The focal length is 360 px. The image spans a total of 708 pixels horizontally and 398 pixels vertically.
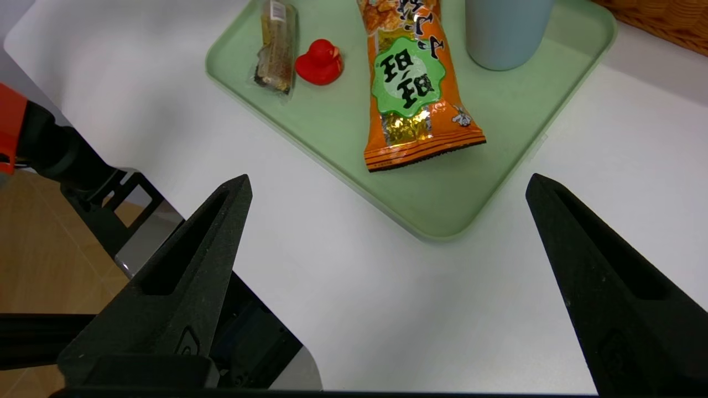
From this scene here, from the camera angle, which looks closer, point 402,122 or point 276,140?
point 402,122

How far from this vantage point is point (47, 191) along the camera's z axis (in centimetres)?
163.0

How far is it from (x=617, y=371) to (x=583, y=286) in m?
0.019

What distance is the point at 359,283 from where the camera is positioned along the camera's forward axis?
0.328 meters

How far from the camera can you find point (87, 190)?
57.8cm

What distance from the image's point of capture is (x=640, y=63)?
316 millimetres

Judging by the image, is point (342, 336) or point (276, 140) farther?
point (276, 140)

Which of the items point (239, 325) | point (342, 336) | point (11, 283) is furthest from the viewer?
point (11, 283)

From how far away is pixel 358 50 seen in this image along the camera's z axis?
0.399m

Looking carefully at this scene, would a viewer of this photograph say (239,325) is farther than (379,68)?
Yes

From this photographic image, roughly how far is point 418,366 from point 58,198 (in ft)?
6.265

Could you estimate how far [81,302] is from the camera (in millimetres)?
1394

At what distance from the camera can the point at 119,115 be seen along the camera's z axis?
0.478 m

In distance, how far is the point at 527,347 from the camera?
278 millimetres

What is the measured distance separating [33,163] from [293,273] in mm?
442

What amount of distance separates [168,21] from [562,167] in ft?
1.762

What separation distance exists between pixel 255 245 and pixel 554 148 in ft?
0.977

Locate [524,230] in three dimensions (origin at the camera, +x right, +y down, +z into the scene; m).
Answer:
(0.141, 0.025, 0.303)

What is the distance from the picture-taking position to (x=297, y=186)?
374 millimetres

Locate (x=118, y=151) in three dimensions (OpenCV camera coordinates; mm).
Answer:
(-308, -65, 460)

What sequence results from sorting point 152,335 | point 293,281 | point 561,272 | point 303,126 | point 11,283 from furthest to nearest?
point 11,283, point 303,126, point 293,281, point 561,272, point 152,335

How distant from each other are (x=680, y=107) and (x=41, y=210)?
2147 millimetres

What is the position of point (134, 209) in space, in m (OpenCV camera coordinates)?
(-0.356, 0.013, 0.569)
